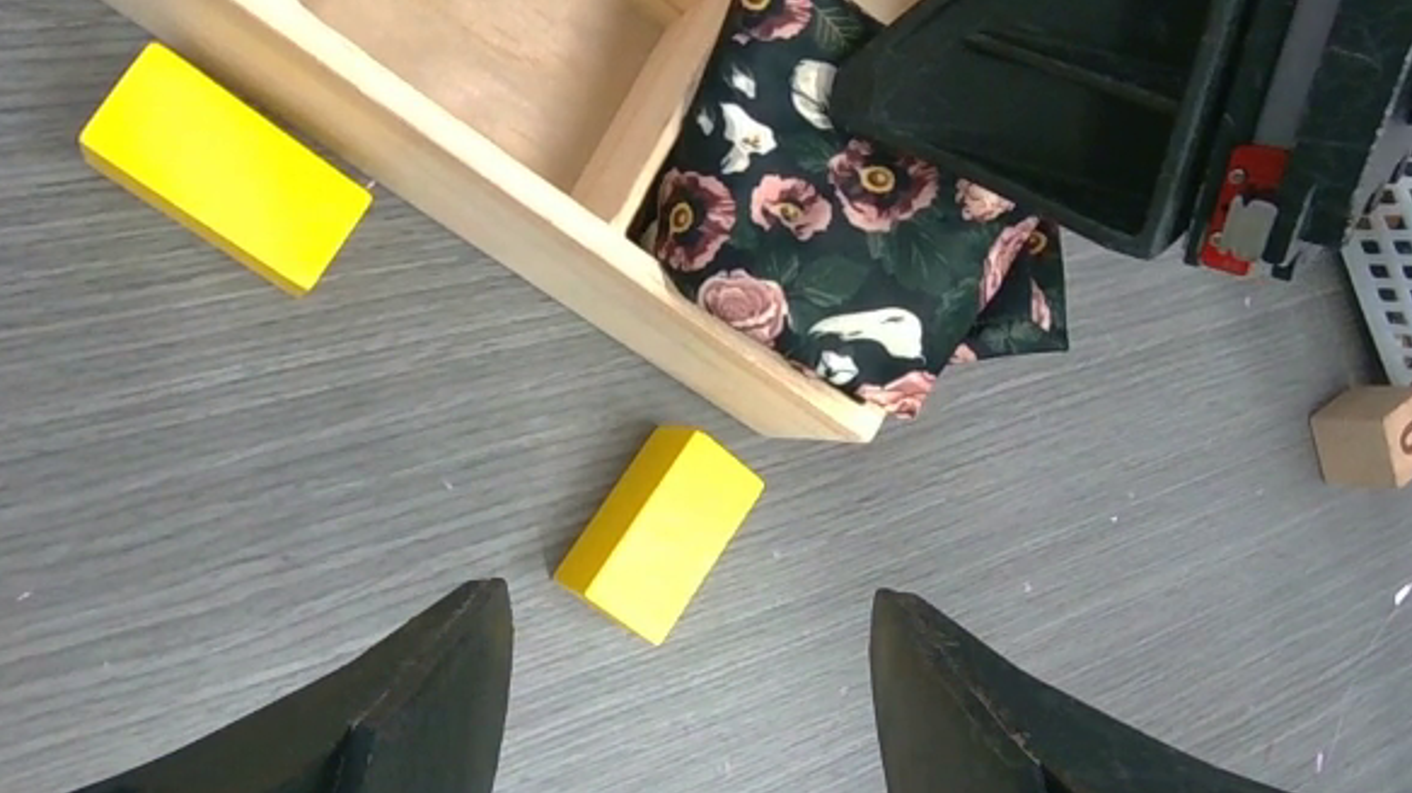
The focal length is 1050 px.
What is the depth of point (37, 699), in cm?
22.2
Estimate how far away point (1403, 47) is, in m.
0.131
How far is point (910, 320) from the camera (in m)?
0.209
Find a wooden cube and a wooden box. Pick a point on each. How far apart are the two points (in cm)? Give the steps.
Wooden cube: pixel (1376, 426), depth ≈ 38.8 cm
Wooden box: pixel (472, 32), depth ≈ 25.0 cm
Difference across the image ≈ 32.0 cm
Depth difference = 38.8 - 25.0 = 13.8 cm
Total distance = √(difference across the image² + depth difference²) = √(32.0² + 13.8²) = 34.8 cm
